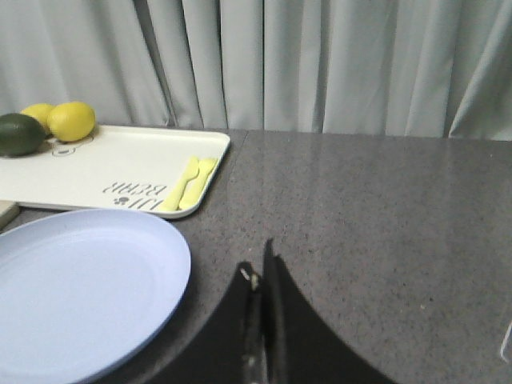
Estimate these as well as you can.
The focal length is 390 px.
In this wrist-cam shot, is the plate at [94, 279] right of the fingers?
no
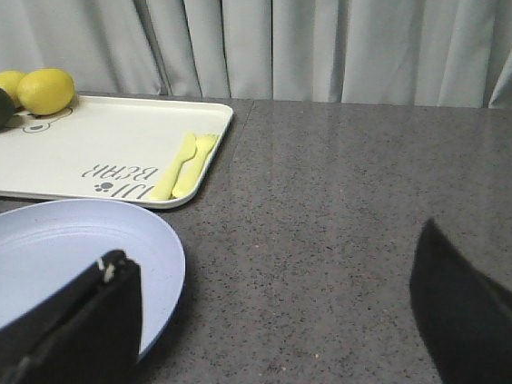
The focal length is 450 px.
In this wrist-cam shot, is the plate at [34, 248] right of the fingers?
no
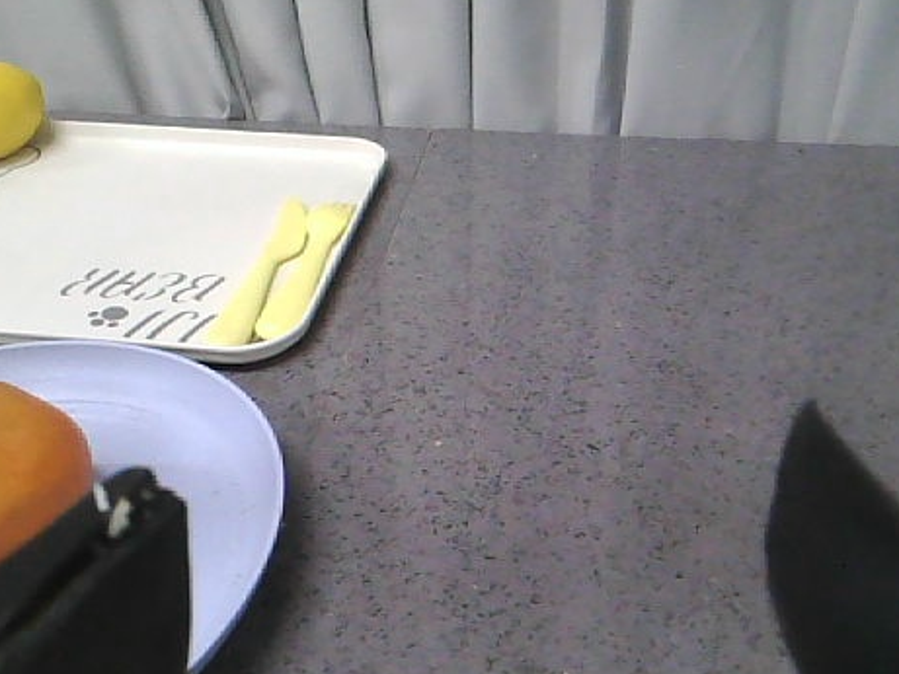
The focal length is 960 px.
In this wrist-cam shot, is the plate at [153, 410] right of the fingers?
no
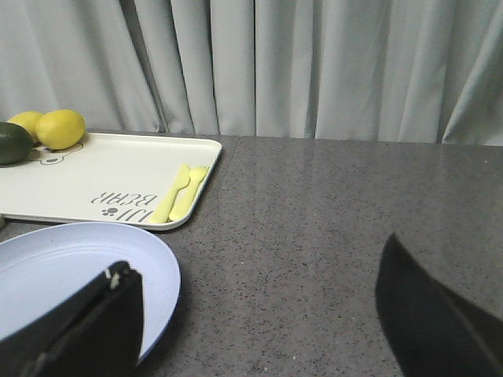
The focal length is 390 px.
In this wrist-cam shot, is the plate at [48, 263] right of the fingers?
no
